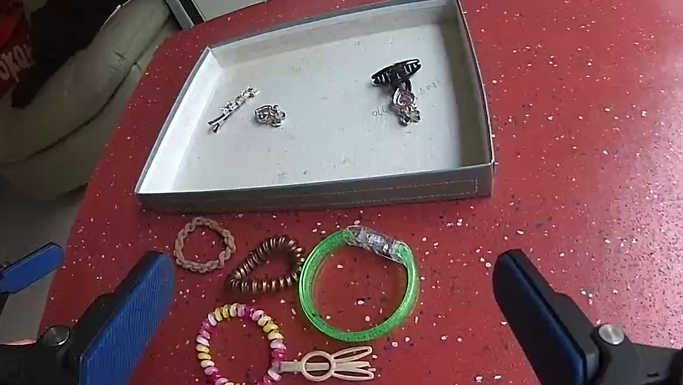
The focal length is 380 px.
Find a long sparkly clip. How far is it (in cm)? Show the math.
Pixel: (233, 109)
Edges: (210, 128), (253, 88)
Size in the image = sqrt((253 - 210)^2 + (128 - 88)^2) = 59 px
True size ≈ 6.2 cm
Distance from the camera = focal length * true size / size in the image = 380 * 6.2 / 59 = 39.9 cm
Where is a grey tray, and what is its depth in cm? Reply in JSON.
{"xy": [317, 190], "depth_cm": 25.1}
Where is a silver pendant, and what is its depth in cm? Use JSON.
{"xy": [406, 106], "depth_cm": 29.6}
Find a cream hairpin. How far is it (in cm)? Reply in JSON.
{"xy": [336, 364], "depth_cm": 19.6}
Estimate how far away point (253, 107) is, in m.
0.375
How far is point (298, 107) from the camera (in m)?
0.350
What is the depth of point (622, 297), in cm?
16.0
